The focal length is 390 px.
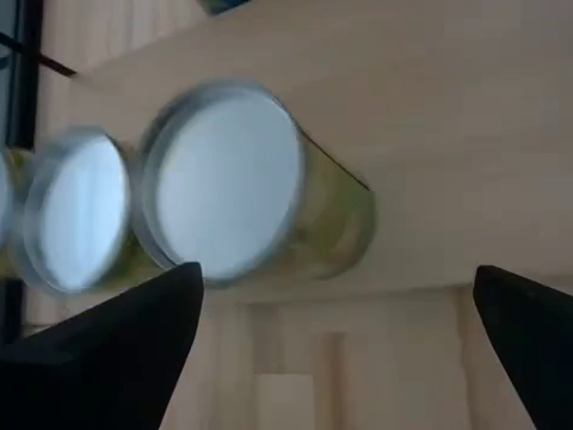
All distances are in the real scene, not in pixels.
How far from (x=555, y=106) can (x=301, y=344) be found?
19.3 centimetres

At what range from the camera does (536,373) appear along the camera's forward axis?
0.265ft

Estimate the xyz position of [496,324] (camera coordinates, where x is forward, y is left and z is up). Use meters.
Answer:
(0.095, -0.054, -0.028)

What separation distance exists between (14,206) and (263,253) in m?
0.12

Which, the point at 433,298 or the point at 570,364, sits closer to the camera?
the point at 570,364

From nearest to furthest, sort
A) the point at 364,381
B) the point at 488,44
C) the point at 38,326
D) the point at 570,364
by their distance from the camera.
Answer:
1. the point at 570,364
2. the point at 488,44
3. the point at 364,381
4. the point at 38,326

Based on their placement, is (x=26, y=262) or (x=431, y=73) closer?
(x=26, y=262)

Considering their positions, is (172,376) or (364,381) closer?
(172,376)

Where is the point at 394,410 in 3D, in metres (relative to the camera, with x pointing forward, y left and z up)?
(0.218, -0.063, -0.113)

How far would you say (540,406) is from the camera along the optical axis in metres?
0.08

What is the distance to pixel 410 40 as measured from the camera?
0.21 metres

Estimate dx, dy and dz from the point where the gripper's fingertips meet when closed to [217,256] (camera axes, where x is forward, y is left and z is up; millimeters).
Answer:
(12, 39, 7)

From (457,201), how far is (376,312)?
0.282ft

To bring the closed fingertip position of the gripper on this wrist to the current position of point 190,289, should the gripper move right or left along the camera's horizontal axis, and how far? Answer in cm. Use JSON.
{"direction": "left", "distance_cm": 4.1}

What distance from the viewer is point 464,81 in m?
0.19

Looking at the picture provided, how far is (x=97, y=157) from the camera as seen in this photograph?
0.15m

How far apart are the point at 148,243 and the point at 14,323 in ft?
1.07

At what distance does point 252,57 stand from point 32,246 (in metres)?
0.17

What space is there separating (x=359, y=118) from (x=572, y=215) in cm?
11.4

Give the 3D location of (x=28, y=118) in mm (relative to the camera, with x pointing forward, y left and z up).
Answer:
(412, 264, 99)

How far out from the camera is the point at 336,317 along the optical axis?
241 millimetres

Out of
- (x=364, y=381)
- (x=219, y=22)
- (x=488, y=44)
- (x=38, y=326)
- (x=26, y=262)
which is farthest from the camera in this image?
(x=38, y=326)

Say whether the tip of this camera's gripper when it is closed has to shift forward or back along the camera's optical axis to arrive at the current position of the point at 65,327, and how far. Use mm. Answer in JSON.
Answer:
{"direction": "back", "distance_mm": 40}

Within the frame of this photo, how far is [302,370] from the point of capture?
0.802 ft

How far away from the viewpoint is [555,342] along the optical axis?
0.07 m

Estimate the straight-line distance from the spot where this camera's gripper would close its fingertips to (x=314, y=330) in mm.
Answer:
147

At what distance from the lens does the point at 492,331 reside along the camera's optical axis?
97 millimetres
